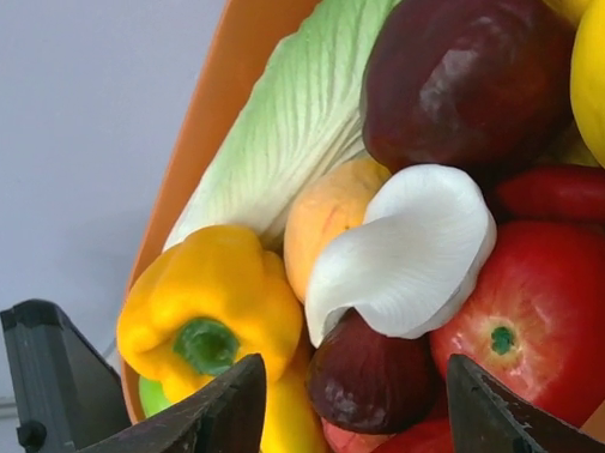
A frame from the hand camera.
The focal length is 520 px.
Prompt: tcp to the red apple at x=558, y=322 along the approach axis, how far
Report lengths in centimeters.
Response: Approx. 1.3 cm.

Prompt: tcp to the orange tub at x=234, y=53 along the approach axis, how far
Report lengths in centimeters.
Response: Approx. 20.4 cm.

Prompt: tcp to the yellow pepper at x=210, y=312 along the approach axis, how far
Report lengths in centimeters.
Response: Approx. 4.6 cm.

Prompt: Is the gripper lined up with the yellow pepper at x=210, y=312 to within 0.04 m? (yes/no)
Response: No.

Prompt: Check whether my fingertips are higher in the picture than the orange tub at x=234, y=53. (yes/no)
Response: No.

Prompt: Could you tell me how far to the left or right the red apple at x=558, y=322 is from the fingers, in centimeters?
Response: From here, 6.1 cm to the right.

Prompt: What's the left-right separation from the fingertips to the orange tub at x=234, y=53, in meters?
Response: 0.071 m to the left, roughly.

